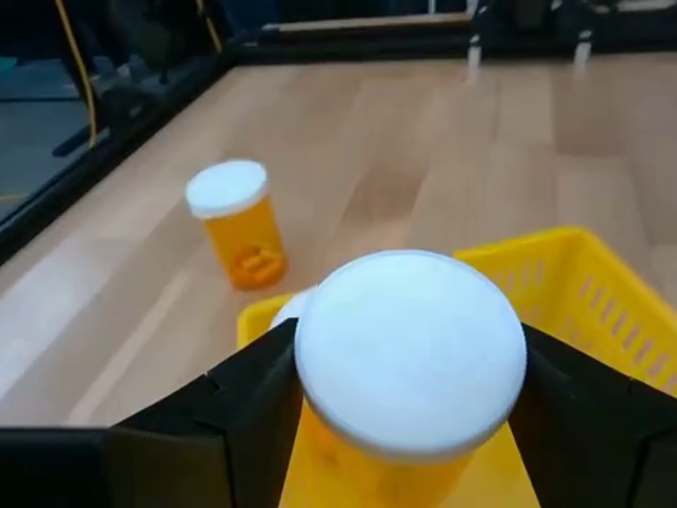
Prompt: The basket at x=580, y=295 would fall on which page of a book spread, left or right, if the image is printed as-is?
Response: right

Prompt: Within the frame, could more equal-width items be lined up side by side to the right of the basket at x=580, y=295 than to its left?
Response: no

